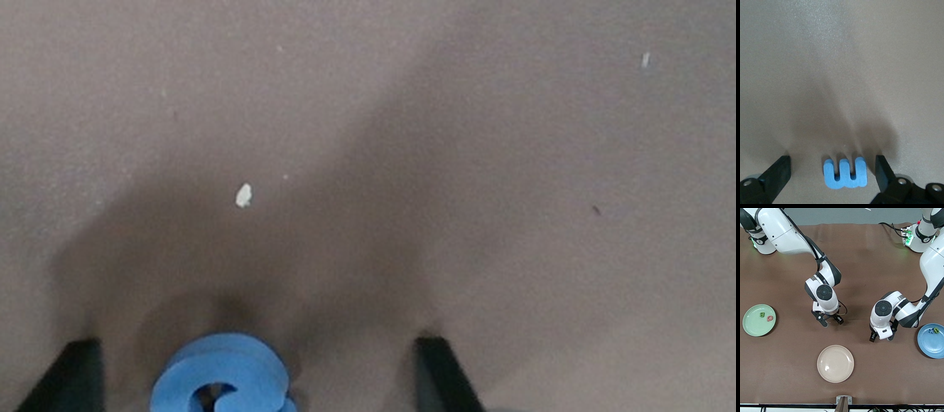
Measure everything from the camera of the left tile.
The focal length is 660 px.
How far apart are the fingertips and the small round blue letter at [221, 407]? Round it. Use a full sentence.

The Euclidean distance from the gripper fingertips to the small round blue letter at [221, 407] is 2 cm.

